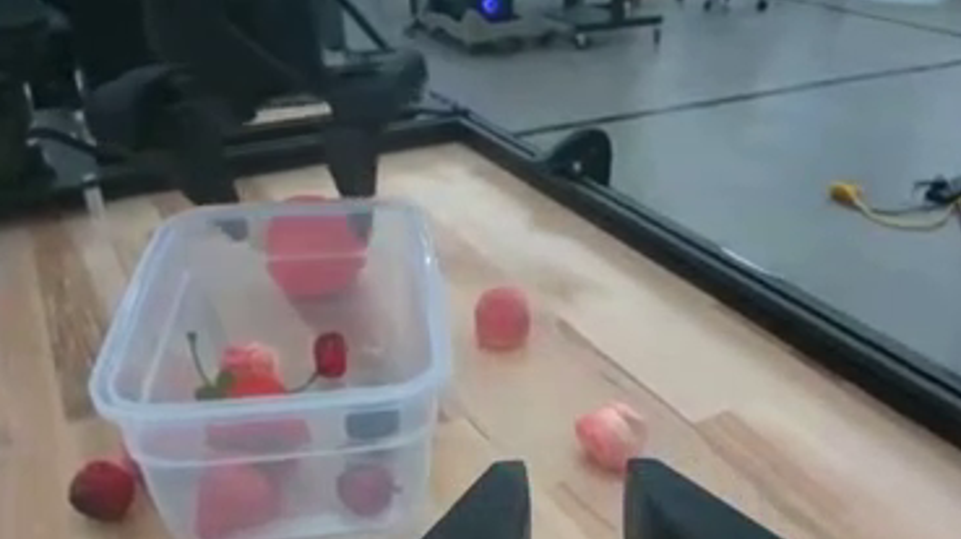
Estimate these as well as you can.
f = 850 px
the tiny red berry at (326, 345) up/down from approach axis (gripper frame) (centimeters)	9.4 down
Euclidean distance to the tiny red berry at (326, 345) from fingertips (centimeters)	33.2
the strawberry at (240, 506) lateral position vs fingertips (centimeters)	10.2 to the left
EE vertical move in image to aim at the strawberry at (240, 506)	down
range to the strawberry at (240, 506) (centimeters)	30.4
